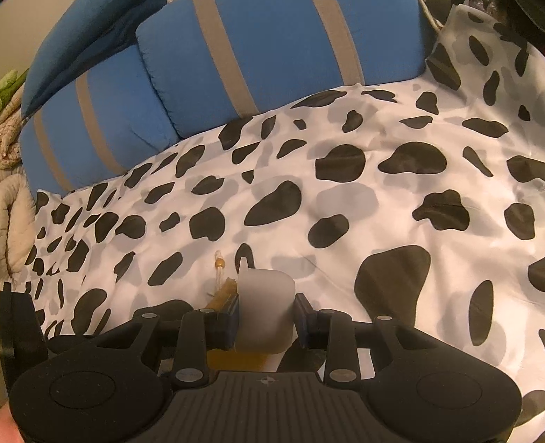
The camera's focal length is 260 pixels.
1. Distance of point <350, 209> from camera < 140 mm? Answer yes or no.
no
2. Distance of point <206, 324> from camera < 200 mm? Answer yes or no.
yes
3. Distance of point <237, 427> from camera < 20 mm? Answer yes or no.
no
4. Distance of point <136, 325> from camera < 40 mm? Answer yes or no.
no
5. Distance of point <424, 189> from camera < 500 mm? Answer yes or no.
yes
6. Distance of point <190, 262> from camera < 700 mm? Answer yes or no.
yes
